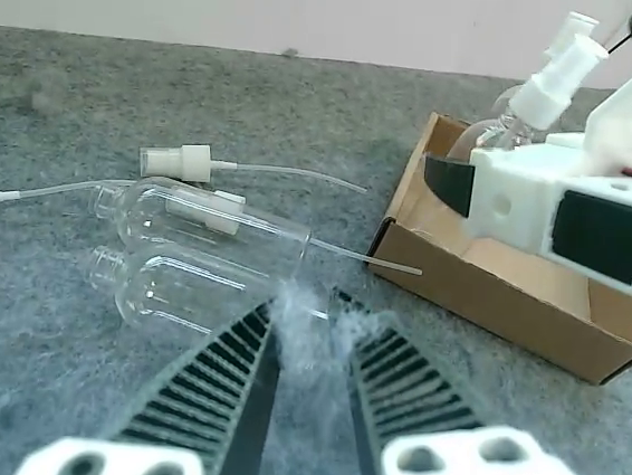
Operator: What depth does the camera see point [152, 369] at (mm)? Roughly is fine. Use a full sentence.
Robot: The depth at point [152, 369] is 221 mm.
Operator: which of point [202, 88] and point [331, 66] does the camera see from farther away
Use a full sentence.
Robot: Depth comparison of point [202, 88] and point [331, 66]: the farther is point [331, 66].
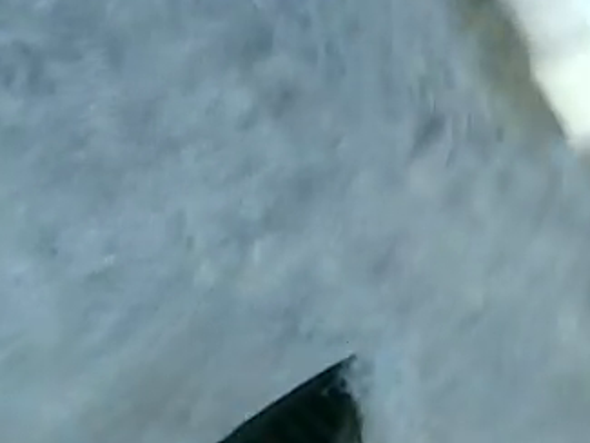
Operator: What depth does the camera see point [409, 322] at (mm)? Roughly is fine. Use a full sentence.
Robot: The depth at point [409, 322] is 169 mm.
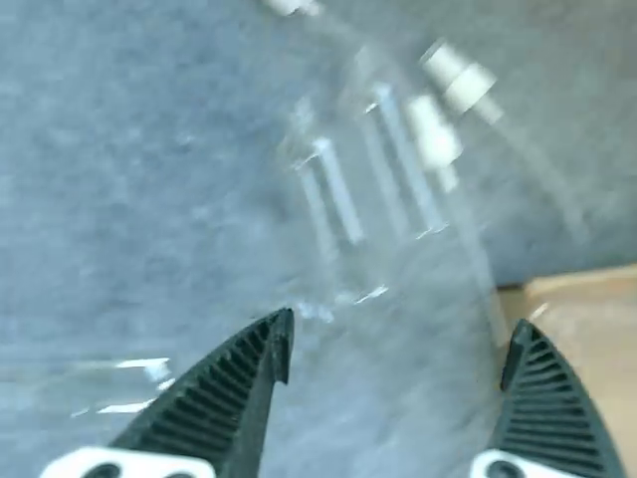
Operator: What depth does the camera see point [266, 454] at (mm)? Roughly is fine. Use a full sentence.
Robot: The depth at point [266, 454] is 232 mm.
